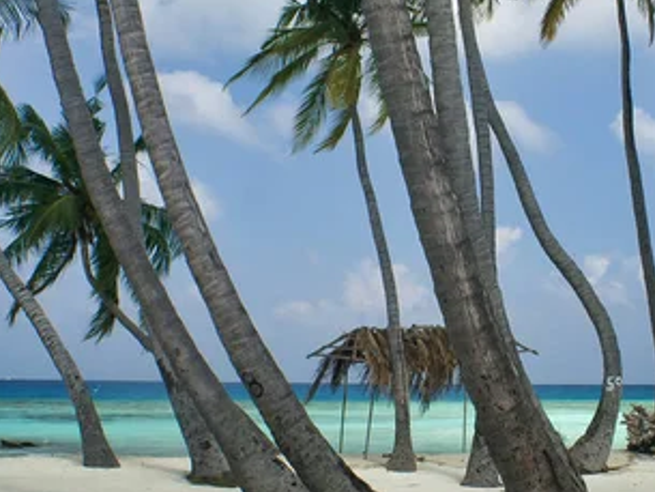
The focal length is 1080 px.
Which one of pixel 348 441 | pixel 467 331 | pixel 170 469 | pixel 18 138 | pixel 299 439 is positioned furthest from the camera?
pixel 348 441

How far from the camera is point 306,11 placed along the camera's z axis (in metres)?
18.6

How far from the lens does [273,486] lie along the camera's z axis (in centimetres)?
1013

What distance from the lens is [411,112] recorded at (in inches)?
255

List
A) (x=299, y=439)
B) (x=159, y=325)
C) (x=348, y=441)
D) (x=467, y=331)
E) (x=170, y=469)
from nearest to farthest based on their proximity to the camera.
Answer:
(x=467, y=331) < (x=299, y=439) < (x=159, y=325) < (x=170, y=469) < (x=348, y=441)

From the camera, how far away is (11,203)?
79.1 feet

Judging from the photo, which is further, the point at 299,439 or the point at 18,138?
the point at 18,138

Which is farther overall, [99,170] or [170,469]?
[170,469]

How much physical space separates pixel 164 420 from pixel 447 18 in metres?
40.9

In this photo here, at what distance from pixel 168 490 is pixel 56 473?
10.6 feet

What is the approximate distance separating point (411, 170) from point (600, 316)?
9.69 m

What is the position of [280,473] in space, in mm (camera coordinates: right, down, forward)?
(-423, 2099, 10173)

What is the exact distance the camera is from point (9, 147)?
20.4m

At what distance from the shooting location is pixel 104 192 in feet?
34.4

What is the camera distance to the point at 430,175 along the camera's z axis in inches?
253

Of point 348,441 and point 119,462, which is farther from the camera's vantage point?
point 348,441

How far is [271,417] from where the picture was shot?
27.0 ft

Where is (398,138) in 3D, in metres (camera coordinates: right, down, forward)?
(0.43, -0.65, 6.50)

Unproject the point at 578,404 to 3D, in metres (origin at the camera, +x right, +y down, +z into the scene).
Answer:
(16.18, 10.25, 68.72)

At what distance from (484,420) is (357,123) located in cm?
1288

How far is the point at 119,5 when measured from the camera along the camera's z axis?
30.3ft

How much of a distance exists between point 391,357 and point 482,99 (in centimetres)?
528

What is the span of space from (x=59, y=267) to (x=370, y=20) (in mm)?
19047
